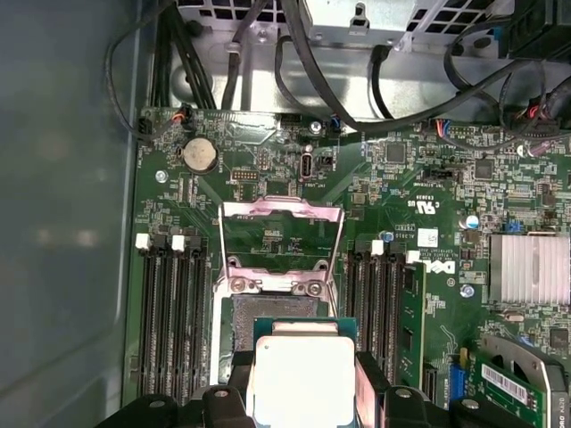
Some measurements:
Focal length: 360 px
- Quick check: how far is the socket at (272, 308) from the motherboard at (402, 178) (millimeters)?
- 115 mm
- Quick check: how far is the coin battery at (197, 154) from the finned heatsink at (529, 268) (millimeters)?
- 212 mm
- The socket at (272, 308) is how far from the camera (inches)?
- 8.4 in
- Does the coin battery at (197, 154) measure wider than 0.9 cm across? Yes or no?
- Yes
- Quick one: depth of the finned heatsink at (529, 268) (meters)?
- 0.211 m
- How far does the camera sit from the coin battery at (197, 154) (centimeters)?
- 21.5 cm
